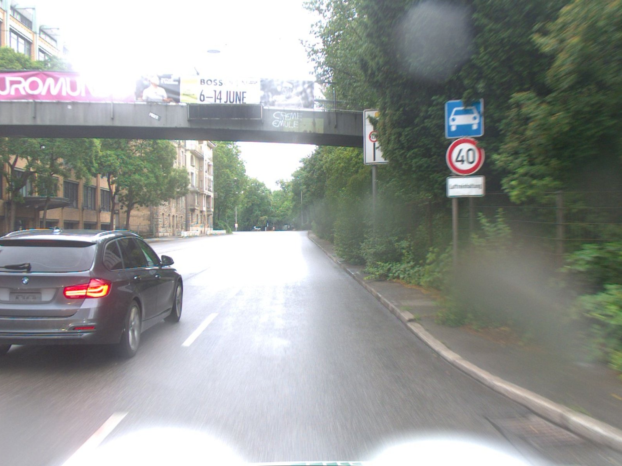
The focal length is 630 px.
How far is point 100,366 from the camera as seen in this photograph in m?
6.32

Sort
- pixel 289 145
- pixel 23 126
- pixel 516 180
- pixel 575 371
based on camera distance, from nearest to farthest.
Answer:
pixel 575 371 < pixel 516 180 < pixel 23 126 < pixel 289 145

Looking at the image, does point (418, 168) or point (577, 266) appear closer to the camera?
point (577, 266)

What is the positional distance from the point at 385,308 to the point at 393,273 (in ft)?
14.0

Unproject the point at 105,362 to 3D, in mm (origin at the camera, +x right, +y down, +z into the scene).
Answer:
(-2141, 1294, 6554)

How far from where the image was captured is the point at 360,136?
2180 centimetres

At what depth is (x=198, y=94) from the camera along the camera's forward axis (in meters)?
21.1

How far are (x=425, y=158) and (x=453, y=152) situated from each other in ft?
6.89

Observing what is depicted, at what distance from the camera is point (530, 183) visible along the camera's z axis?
933cm

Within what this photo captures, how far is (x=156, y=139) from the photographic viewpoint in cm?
2322

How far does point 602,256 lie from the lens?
790 cm

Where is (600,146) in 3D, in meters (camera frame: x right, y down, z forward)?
(4.52, -1.29, 9.83)

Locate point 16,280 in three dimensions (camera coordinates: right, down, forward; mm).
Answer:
(-2769, 430, 5887)

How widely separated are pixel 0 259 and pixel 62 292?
69cm

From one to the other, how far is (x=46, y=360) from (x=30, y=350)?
189 mm

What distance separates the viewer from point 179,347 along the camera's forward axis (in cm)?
811

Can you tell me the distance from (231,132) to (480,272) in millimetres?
12843

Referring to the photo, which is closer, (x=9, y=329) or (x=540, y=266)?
(x=9, y=329)

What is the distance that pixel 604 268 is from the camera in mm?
8711

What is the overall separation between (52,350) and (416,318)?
230 inches

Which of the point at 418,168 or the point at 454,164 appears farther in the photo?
the point at 418,168

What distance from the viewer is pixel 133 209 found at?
7669cm

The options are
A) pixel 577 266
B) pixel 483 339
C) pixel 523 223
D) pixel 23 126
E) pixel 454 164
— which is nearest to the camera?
pixel 577 266
